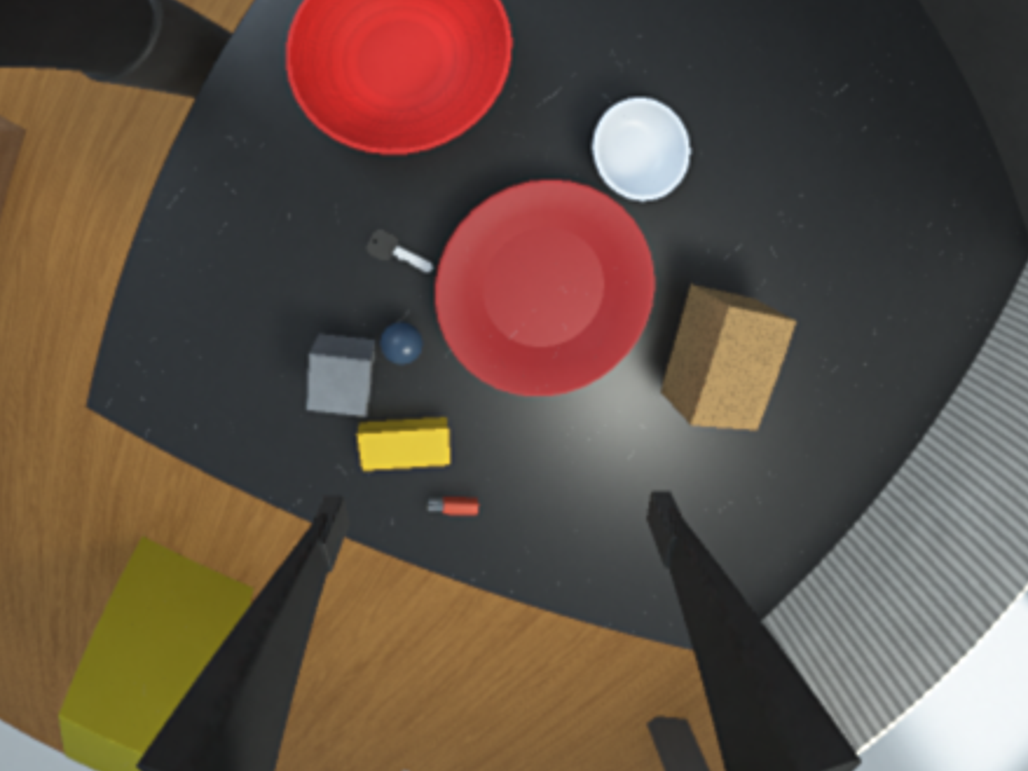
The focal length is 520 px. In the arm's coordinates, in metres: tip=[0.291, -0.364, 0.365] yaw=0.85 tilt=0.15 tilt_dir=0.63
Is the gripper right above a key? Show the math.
Key: pixel (389, 249)
Where the gripper would land: (447, 296)
Offset right in the picture ~ -0.044 m
Offset up in the picture ~ 0.039 m
Picture right, in the arm's axes = (cos(yaw), sin(yaw)) = (cos(0.85), sin(0.85)) = (0.660, 0.751)
Picture up, in the arm's axes = (-sin(yaw), cos(yaw)) = (-0.751, 0.660)
Move = offset right * picture right + offset up * picture up = -0.044 * (0.660, 0.751) + 0.039 * (-0.751, 0.660) = (-0.058, -0.007) m
New position = tip + move = (0.291, -0.364) + (-0.058, -0.007) = (0.233, -0.371) m
Length of the move = sqrt((-0.058)**2 + (-0.007)**2) = 0.058 m
Lined up (within 0.02 m)? 0.058 >= 0.02, so no
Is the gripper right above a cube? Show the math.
Cube: pixel (340, 376)
Where the gripper would land: (447, 296)
Offset right in the picture ~ -0.088 m
Offset up in the picture ~ -0.048 m
Picture right, in the arm's axes = (cos(yaw), sin(yaw)) = (cos(0.85), sin(0.85)) = (0.660, 0.751)
Picture up, in the arm's axes = (-sin(yaw), cos(yaw)) = (-0.751, 0.660)
Move = offset right * picture right + offset up * picture up = -0.088 * (0.660, 0.751) + (-0.048) * (-0.751, 0.660) = (-0.022, -0.098) m
New position = tip + move = (0.291, -0.364) + (-0.022, -0.098) = (0.269, -0.462) m
Length of the move = sqrt((-0.022)**2 + (-0.098)**2) = 0.100 m
Lined up (within 0.02 m)? 0.100 >= 0.02, so no
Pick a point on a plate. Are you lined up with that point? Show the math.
Plate: pixel (544, 289)
Where the gripper would land: (447, 296)
Offset right in the picture ~ 0.081 m
Offset up in the picture ~ -0.002 m
Picture right, in the arm's axes = (cos(yaw), sin(yaw)) = (cos(0.85), sin(0.85)) = (0.660, 0.751)
Picture up, in the arm's axes = (-sin(yaw), cos(yaw)) = (-0.751, 0.660)
Move = offset right * picture right + offset up * picture up = 0.081 * (0.660, 0.751) + (-0.002) * (-0.751, 0.660) = (0.055, 0.060) m
New position = tip + move = (0.291, -0.364) + (0.055, 0.060) = (0.346, -0.304) m
Length of the move = sqrt(0.055**2 + 0.060**2) = 0.081 m
Lined up (within 0.02 m)? 0.081 >= 0.02, so no
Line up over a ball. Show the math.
Ball: pixel (401, 343)
Where the gripper would land: (447, 296)
Offset right in the picture ~ -0.040 m
Offset up in the picture ~ -0.031 m
Picture right, in the arm's axes = (cos(yaw), sin(yaw)) = (cos(0.85), sin(0.85)) = (0.660, 0.751)
Picture up, in the arm's axes = (-sin(yaw), cos(yaw)) = (-0.751, 0.660)
Move = offset right * picture right + offset up * picture up = -0.040 * (0.660, 0.751) + (-0.031) * (-0.751, 0.660) = (-0.003, -0.051) m
New position = tip + move = (0.291, -0.364) + (-0.003, -0.051) = (0.288, -0.415) m
Length of the move = sqrt((-0.003)**2 + (-0.051)**2) = 0.051 m
Lined up before moving (within 0.02 m)? 0.051 >= 0.02, so no
